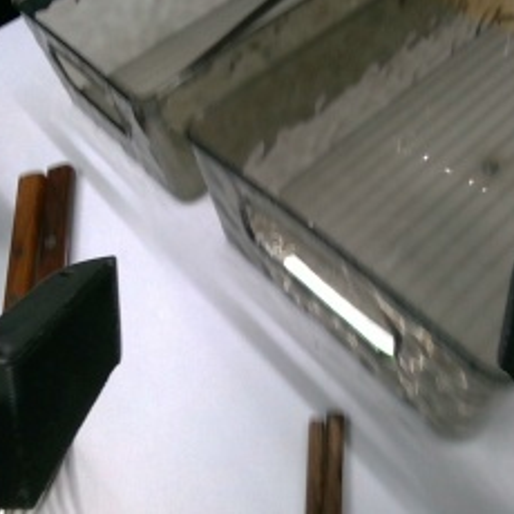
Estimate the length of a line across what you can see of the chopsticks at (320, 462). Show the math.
Actual span ≈ 1.4 cm
Edge pixels: (307, 462), (343, 462)
Apparent span = 343 - 307 = 36 px
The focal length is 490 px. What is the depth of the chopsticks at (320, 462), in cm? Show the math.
Depth = focal length × actual span / apparent span = 490 × 1.4 / 36 = 19.1 cm
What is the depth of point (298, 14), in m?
0.244
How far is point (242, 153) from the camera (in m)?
0.235
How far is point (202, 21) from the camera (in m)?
0.382
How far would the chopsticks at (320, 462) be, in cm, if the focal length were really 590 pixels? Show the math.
Depth = focal length × actual span / apparent span = 590 × 1.4 / 36 = 22.9 cm
